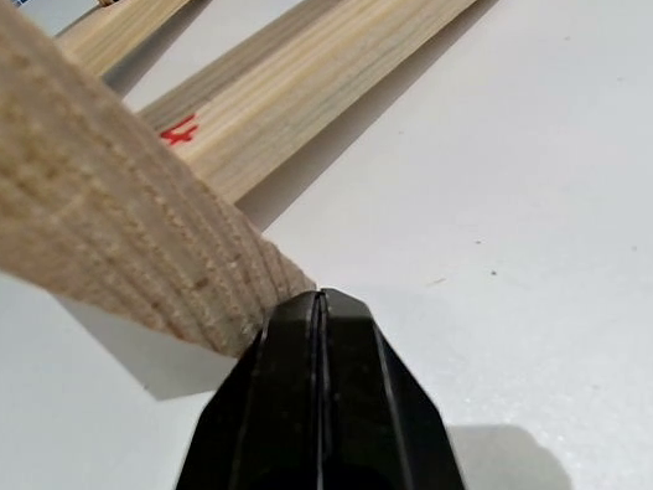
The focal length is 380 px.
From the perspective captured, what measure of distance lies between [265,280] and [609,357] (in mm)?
77

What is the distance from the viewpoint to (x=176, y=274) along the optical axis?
7.4cm

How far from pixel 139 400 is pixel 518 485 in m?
0.098

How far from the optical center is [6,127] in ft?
0.203

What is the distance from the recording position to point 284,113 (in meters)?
0.127

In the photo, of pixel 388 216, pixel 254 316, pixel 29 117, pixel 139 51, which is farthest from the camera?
pixel 139 51

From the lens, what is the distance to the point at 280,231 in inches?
5.01

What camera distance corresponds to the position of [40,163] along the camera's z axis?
0.064 m

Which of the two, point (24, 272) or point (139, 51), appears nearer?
point (24, 272)

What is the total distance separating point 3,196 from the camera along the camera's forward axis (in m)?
0.063

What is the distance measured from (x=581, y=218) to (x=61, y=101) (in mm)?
118

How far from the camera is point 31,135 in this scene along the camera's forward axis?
2.51 inches

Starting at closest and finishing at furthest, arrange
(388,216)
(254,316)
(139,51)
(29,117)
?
(29,117), (254,316), (388,216), (139,51)

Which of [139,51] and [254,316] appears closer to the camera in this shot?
[254,316]

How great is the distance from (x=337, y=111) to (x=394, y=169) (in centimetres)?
3.1

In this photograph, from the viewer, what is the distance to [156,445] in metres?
0.094

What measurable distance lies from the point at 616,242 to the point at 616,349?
0.028 metres

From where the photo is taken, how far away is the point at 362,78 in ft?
0.462

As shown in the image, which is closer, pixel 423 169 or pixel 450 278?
pixel 450 278

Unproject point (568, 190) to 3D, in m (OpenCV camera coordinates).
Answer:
(0.066, -0.015, 0.106)

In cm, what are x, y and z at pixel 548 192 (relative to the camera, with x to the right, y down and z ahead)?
(6.2, -1.4, 10.8)

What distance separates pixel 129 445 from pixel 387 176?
11.1cm

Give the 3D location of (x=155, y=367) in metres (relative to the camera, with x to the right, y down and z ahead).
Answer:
(-0.051, 0.037, 0.110)
